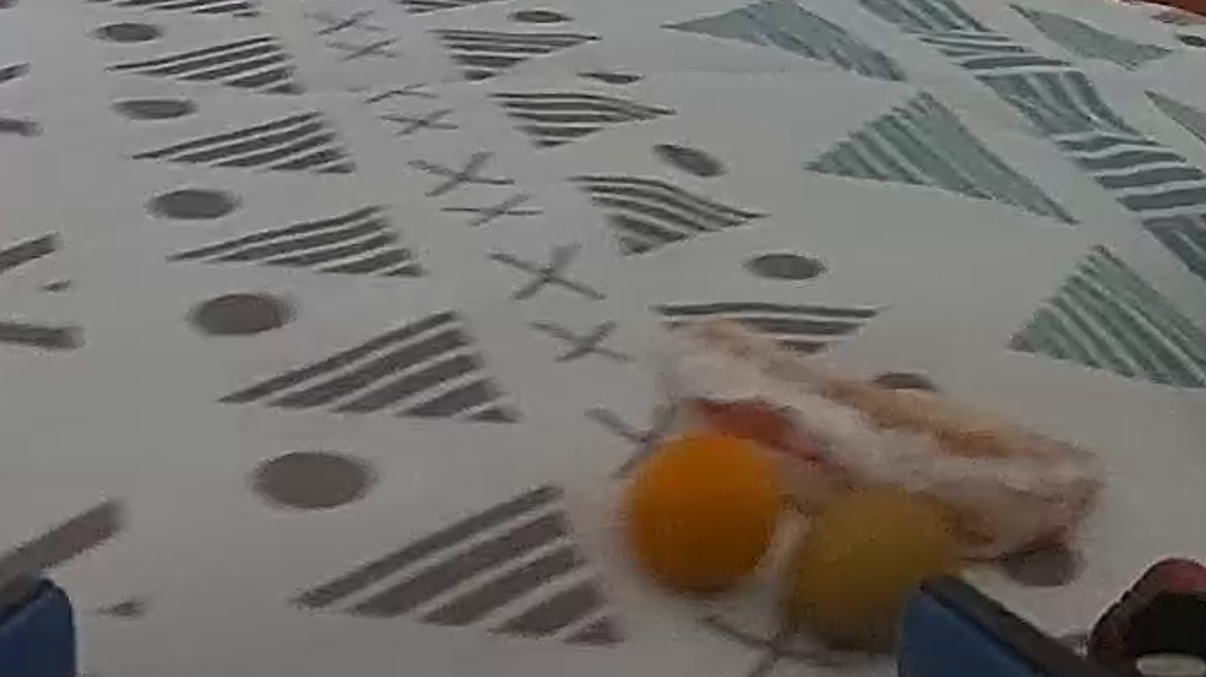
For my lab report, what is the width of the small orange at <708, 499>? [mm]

24 millimetres

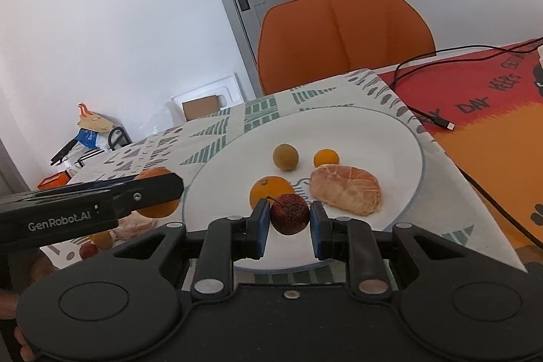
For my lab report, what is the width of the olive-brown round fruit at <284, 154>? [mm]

26 millimetres

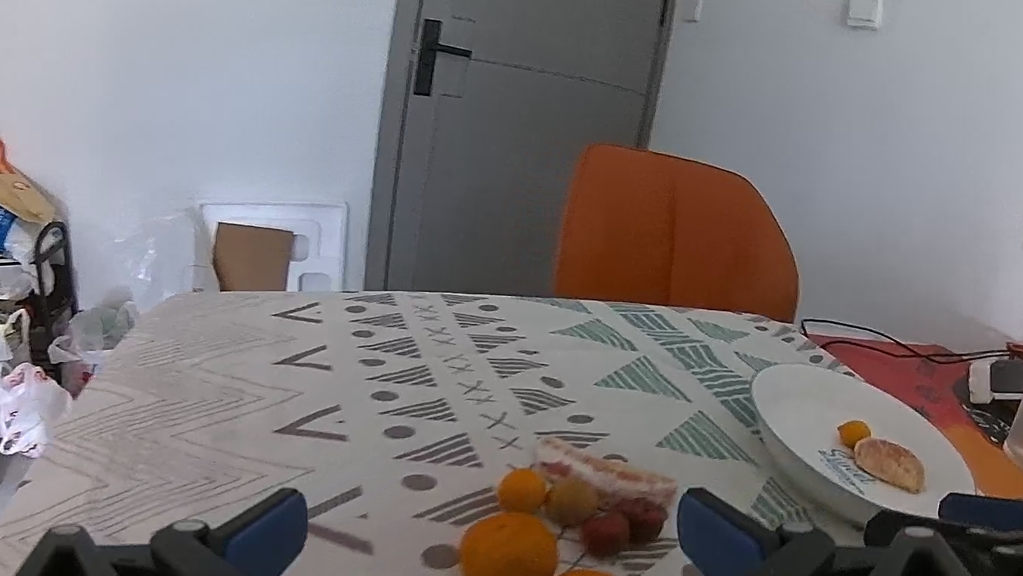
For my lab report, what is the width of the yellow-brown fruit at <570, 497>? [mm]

26 millimetres

